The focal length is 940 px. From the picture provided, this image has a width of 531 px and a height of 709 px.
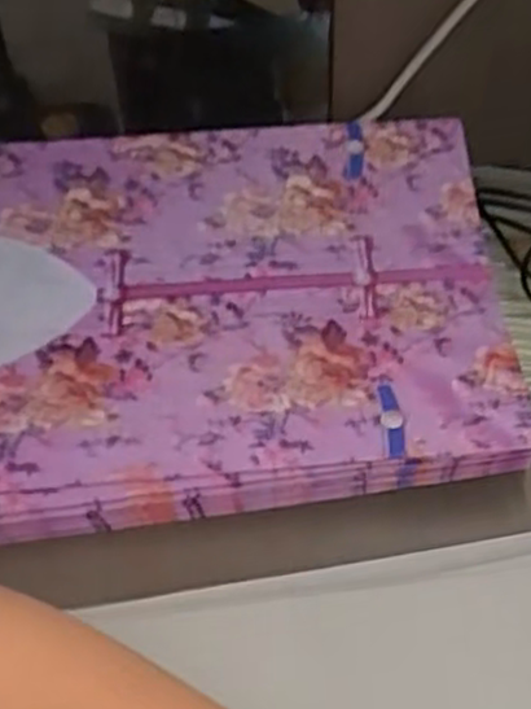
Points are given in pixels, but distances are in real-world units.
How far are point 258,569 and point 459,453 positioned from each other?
126mm

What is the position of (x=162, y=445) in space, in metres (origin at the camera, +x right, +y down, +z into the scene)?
(-0.055, 0.050, 0.516)

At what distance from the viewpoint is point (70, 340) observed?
1.917 ft

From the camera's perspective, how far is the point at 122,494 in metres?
0.502

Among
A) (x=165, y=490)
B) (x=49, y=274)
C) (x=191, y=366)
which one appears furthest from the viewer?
(x=49, y=274)

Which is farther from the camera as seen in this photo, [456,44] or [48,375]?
[456,44]

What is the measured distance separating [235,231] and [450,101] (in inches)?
7.32

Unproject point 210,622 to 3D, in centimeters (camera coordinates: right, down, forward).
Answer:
(-2.8, 13.4, 46.3)

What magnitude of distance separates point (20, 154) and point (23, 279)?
4.78 inches

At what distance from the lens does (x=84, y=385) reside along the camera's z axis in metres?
0.556

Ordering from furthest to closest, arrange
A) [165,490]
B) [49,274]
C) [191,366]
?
[49,274], [191,366], [165,490]

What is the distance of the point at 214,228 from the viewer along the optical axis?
62.7 cm

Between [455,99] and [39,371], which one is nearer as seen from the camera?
[39,371]

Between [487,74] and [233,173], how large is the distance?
18.7cm

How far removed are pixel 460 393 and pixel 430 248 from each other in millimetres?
122

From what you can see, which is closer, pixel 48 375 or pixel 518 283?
pixel 48 375

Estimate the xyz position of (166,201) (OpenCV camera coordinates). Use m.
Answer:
(-0.064, -0.099, 0.648)

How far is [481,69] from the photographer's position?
656mm

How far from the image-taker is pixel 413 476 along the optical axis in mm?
524

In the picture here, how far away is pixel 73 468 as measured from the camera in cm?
51.3

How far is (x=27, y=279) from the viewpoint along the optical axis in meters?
0.618

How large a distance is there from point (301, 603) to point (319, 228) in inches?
10.13

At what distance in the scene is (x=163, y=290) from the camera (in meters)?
0.603
